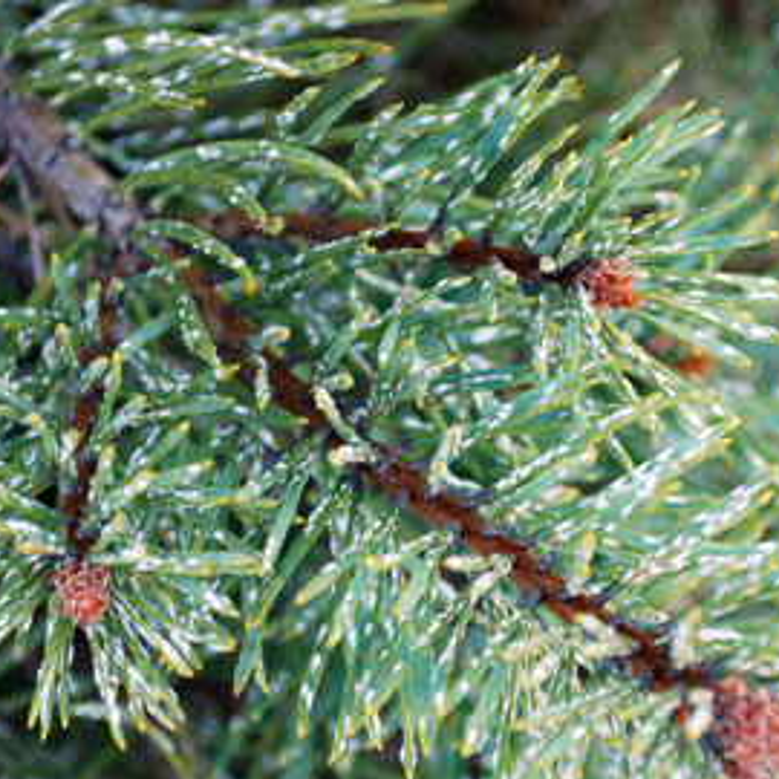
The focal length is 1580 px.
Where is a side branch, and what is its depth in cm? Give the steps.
Location: (445, 500)
Edge pixels: (180, 275), (705, 685)
Span in the image = sqrt((705 - 180)^2 + (685 - 275)^2) = 666 px
Physical span: about 7.6 cm
Distance = focal length * physical span / span in the image = 1580 * 7.6 / 666 = 18.0 cm
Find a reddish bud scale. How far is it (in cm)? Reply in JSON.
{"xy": [757, 740], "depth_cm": 16.9}
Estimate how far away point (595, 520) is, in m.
0.174
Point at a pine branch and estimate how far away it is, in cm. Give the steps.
Location: (393, 243)
Edge pixels: (191, 217), (584, 269)
Span in the image = sqrt((584 - 191)^2 + (269 - 217)^2) = 396 px
Physical span: about 4.8 cm
Distance = focal length * physical span / span in the image = 1580 * 4.8 / 396 = 19.2 cm
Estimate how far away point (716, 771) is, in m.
0.178
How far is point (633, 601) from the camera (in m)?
0.174
